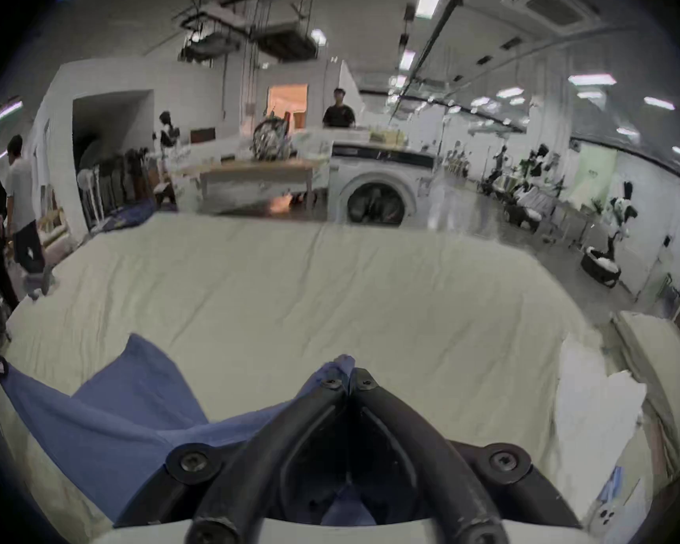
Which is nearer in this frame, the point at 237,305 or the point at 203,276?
the point at 237,305

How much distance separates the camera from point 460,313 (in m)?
0.417

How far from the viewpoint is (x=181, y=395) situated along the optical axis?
0.244 metres

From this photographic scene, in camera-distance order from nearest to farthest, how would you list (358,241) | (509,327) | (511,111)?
(509,327) < (358,241) < (511,111)

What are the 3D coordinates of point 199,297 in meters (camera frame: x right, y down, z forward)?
(-0.305, 0.054, 0.424)

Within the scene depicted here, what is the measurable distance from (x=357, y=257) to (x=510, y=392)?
18.15 inches

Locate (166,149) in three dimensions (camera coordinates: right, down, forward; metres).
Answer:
(-2.746, -1.917, 2.475)

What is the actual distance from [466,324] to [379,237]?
39.7 centimetres

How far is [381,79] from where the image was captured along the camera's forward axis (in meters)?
5.246

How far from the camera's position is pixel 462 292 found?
0.477 meters

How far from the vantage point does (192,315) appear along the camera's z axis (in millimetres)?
377

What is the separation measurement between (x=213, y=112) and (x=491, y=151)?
312.78 inches

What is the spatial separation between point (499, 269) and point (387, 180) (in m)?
0.791

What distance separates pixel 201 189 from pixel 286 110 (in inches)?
209.36

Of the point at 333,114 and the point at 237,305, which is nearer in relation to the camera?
the point at 237,305

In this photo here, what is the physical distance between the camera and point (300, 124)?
5.116 m

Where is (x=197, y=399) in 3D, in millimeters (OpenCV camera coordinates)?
(-208, 183, 247)

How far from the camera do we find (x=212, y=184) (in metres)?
1.267

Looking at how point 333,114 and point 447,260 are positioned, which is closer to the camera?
point 447,260

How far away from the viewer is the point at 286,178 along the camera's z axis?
1212mm

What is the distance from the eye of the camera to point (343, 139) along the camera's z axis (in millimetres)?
1081

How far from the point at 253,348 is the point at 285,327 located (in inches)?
2.73

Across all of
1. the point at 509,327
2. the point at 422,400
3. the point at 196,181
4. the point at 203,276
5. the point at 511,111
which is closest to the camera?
the point at 422,400
